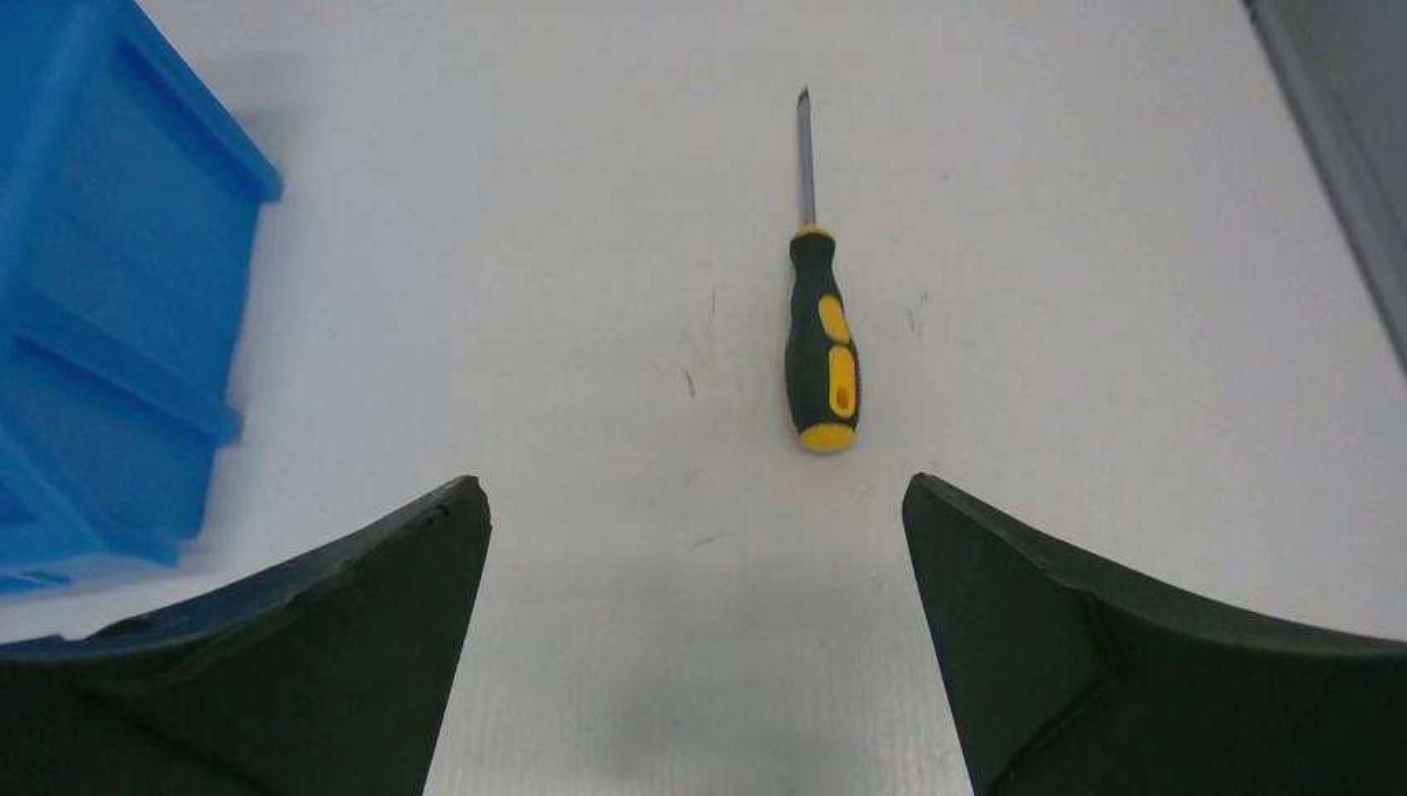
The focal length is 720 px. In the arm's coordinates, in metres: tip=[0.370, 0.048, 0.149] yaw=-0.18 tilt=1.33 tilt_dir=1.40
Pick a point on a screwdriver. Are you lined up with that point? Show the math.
Screwdriver: at (823, 364)
Spot straight below the gripper: (729, 604)
Offset right in the image ≈ 0.041 m
Offset up in the image ≈ 0.085 m
Image right, in the arm's axes = (cos(yaw), sin(yaw)) = (cos(-0.18), sin(-0.18)) = (0.984, -0.179)
Image up, in the arm's axes = (-sin(yaw), cos(yaw)) = (0.179, 0.984)
Move = offset right × image right + offset up × image up = 0.041 × (0.984, -0.179) + 0.085 × (0.179, 0.984) = (0.056, 0.076) m
Target = tip + move = (0.370, 0.048) + (0.056, 0.076) = (0.426, 0.124) m
Distance to move = √(0.056² + 0.076²) = 0.094 m
Lined up (within 0.02 m)? 0.094 ≥ 0.02, so no
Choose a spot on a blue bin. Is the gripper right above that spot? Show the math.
Blue bin: at (138, 181)
Spot straight below the gripper: (729, 604)
Offset right in the image ≈ -0.224 m
Offset up in the image ≈ 0.152 m
Image right, in the arm's axes = (cos(yaw), sin(yaw)) = (cos(-0.18), sin(-0.18)) = (0.984, -0.179)
Image up, in the arm's axes = (-sin(yaw), cos(yaw)) = (0.179, 0.984)
Move = offset right × image right + offset up × image up = -0.224 × (0.984, -0.179) + 0.152 × (0.179, 0.984) = (-0.193, 0.190) m
Target = tip + move = (0.370, 0.048) + (-0.193, 0.190) = (0.177, 0.238) m
Distance to move = √((-0.193)² + 0.190²) = 0.271 m
Lined up (within 0.02 m)? 0.271 ≥ 0.02, so no
